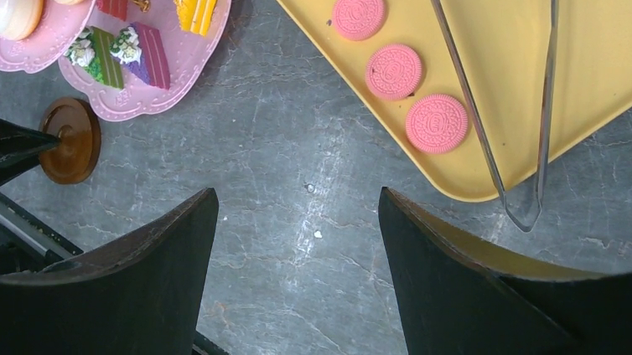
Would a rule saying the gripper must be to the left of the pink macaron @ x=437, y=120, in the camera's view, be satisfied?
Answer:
yes
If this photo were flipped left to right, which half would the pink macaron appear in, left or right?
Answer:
left
